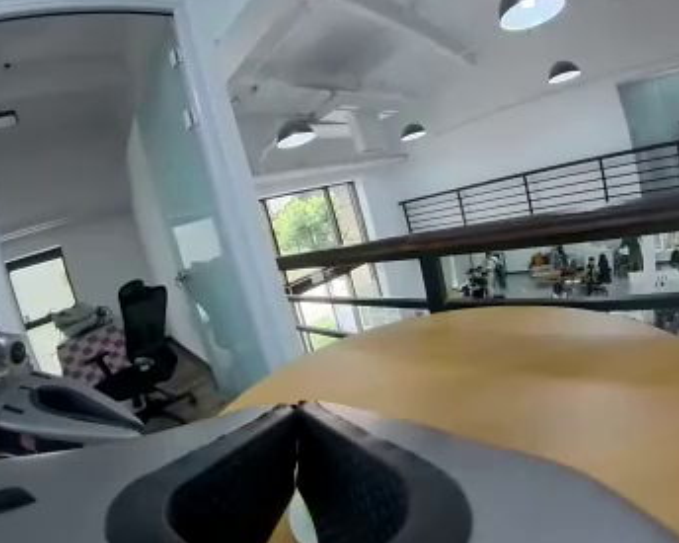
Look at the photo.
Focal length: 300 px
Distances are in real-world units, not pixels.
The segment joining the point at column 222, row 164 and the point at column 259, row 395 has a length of 3.3 feet.
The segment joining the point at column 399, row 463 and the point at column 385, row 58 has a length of 18.5 feet.
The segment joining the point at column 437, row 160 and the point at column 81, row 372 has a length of 23.0 feet.
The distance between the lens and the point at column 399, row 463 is 0.2 feet.
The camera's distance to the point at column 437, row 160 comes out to 20.8 feet.
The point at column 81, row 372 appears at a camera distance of 5.9 feet.
